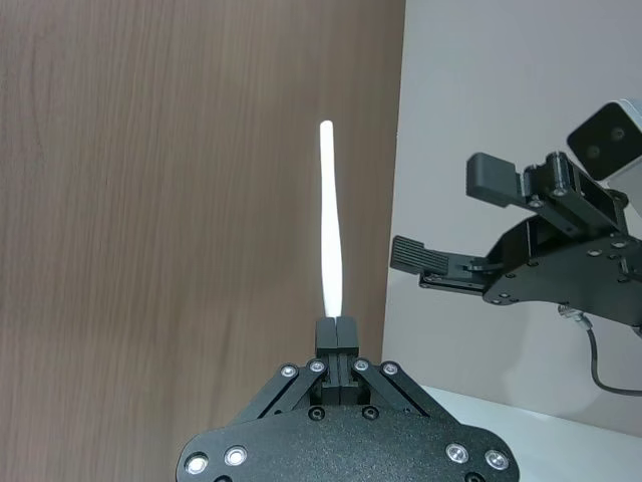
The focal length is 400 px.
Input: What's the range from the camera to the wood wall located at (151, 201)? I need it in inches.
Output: 13.7in
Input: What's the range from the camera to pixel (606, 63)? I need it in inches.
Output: 25.2in
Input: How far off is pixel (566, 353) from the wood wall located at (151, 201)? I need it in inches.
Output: 26.8in
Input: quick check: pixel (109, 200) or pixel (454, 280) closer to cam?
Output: pixel (454, 280)
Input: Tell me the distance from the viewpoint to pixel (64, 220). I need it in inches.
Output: 11.3in
